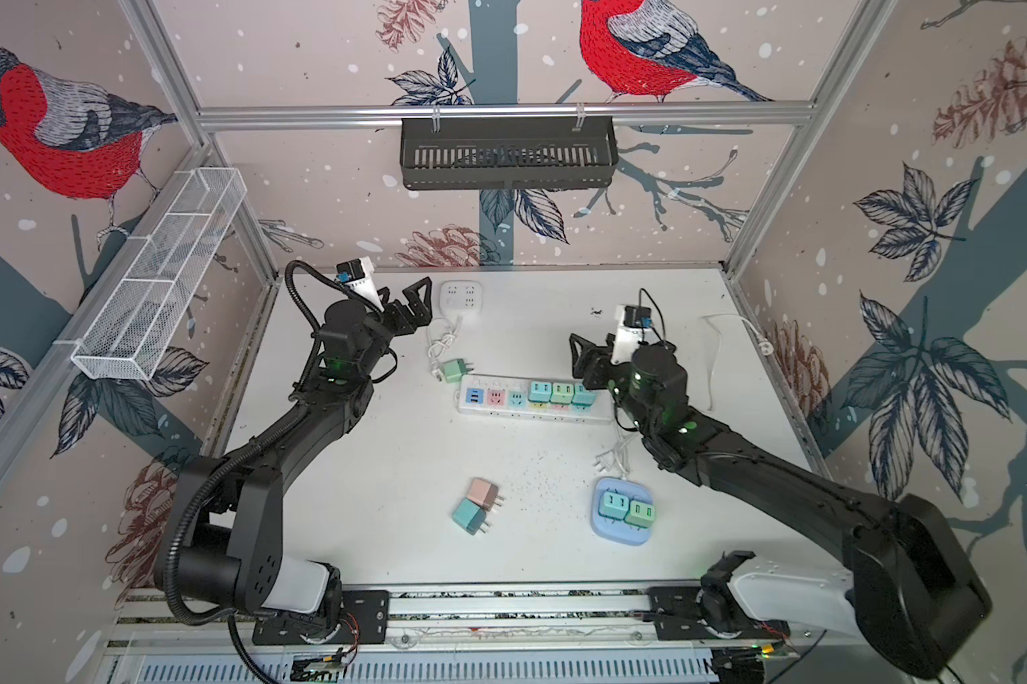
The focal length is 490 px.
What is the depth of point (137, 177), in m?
0.82
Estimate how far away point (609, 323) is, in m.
1.12
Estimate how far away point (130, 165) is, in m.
0.81
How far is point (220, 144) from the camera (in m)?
1.00
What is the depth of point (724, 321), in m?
1.12
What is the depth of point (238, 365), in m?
1.12
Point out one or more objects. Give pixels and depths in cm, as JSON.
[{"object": "blue rounded power strip", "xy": [619, 530], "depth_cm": 80.6}, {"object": "teal plug adapter loose", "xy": [614, 505], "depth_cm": 78.8}, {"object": "pink plug adapter", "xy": [483, 493], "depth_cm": 85.8}, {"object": "black hanging wire basket", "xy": [436, 153], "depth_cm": 95.8}, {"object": "teal green front adapter", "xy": [467, 514], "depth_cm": 83.5}, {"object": "white square power strip", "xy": [463, 296], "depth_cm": 114.7}]
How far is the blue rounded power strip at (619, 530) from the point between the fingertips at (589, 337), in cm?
32.4
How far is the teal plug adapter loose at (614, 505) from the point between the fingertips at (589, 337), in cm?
27.6
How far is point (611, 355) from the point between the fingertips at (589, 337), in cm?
10.4
